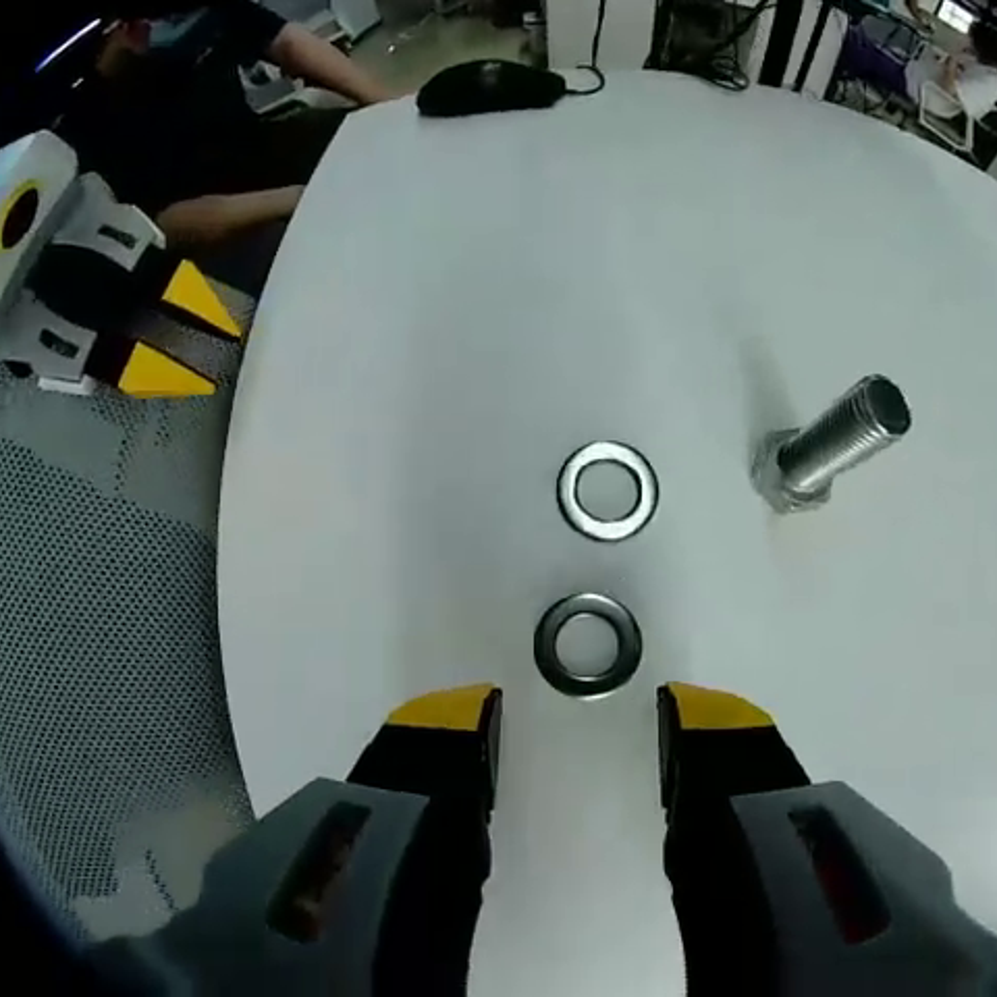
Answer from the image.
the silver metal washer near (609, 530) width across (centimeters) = 3.5
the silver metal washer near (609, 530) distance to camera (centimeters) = 14.9
